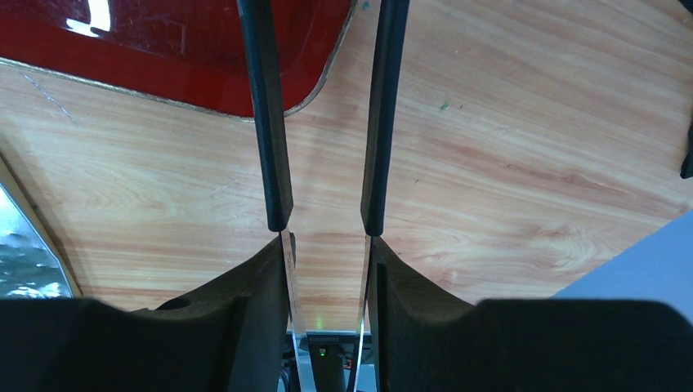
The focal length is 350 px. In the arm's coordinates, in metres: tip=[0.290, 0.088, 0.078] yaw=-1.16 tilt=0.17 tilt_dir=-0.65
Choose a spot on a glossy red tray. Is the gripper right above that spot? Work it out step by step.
Glossy red tray: pixel (152, 48)
Spot straight below the gripper: (316, 152)
Offset right in the picture ≈ -0.062 m
Offset up in the picture ≈ 0.062 m
Picture right, in the arm's axes = (cos(yaw), sin(yaw)) = (cos(-1.16), sin(-1.16)) = (0.399, -0.917)
Picture up, in the arm's axes = (-sin(yaw), cos(yaw)) = (0.917, 0.399)
Move = offset right * picture right + offset up * picture up = -0.062 * (0.399, -0.917) + 0.062 * (0.917, 0.399) = (0.032, 0.082) m
New position = tip + move = (0.290, 0.088) + (0.032, 0.082) = (0.322, 0.170) m
Distance to move = sqrt(0.032^2 + 0.082^2) = 0.088 m
Lined up (within 0.02 m)? 0.088 >= 0.02, so no
